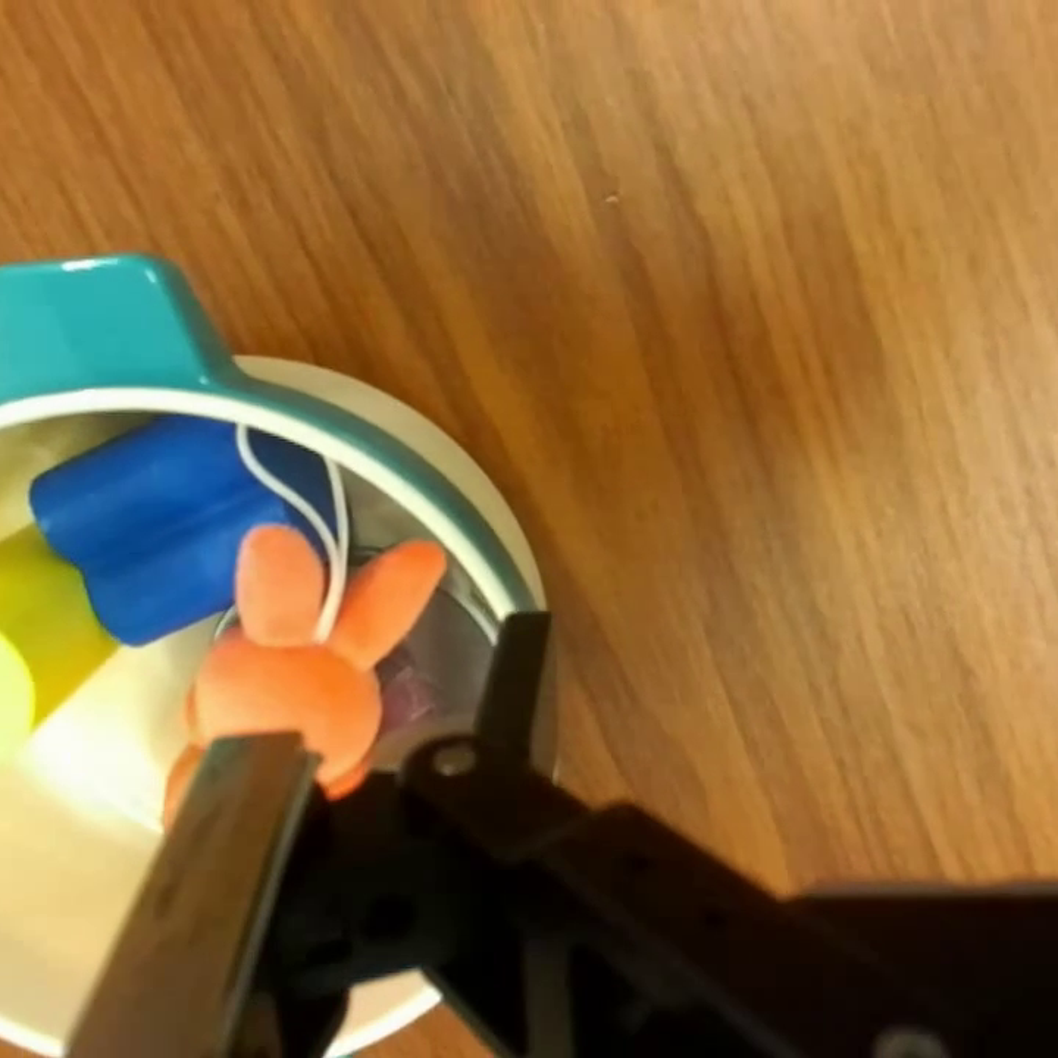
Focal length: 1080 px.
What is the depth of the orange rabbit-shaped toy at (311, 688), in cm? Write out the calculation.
Physical span ≈ 3.2 cm
Opposite edges: (211, 652), (381, 713)
Apparent span = √((381 − 211)² + (713 − 652)²) = 181 px
Distance = focal length × physical span / apparent span = 1080 × 3.2 / 181 = 19.1 cm
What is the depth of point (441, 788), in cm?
10.9
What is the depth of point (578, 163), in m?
0.213
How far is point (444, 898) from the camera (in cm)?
11.4
